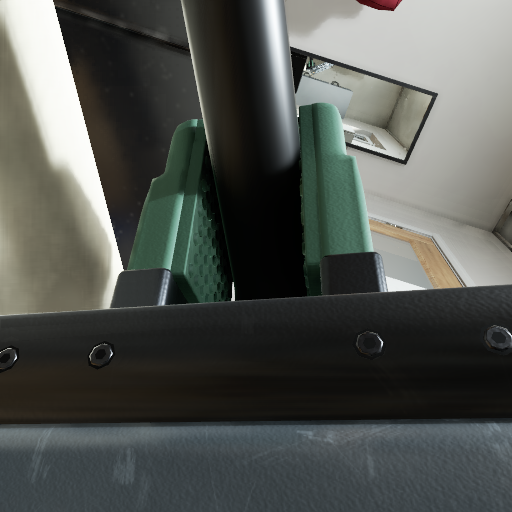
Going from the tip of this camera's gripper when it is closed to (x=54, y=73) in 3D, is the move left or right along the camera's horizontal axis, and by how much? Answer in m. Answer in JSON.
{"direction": "left", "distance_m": 0.059}

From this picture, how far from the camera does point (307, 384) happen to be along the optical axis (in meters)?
0.060

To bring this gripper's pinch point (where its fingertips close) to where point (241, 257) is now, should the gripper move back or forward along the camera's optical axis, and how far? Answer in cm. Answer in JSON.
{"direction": "back", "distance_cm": 1.9}

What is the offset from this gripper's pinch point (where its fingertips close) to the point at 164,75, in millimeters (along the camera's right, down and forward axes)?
(-59, -83, 131)

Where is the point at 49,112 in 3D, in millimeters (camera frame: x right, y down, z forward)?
(-55, -38, 112)

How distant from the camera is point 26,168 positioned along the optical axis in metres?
0.105

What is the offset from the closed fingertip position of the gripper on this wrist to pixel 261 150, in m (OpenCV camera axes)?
(-0.001, 0.005, -0.034)

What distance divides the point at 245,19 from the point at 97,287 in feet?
0.297

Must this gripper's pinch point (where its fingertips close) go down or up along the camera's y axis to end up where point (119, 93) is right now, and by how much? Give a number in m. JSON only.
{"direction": "up", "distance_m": 0.075}

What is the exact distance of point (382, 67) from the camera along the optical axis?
7.680ft

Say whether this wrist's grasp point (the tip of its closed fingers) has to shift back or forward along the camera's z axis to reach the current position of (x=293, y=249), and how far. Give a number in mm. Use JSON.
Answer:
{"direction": "back", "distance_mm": 20}

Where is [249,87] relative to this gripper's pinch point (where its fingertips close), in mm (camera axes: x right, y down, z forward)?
(-4, -7, -40)

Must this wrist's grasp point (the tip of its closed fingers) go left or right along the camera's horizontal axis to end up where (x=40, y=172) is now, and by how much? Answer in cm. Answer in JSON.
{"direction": "left", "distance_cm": 5.9}

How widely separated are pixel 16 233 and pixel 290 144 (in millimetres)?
71

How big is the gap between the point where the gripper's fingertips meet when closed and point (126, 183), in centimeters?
19.0

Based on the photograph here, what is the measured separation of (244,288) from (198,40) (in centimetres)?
6.1

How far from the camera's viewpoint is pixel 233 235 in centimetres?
10.8

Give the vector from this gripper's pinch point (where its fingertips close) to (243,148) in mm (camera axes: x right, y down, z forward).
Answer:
(-5, 4, -34)

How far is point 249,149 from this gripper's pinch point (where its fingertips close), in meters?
0.034

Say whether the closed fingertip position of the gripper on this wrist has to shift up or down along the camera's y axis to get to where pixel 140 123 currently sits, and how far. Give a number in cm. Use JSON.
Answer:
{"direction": "up", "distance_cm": 5.8}
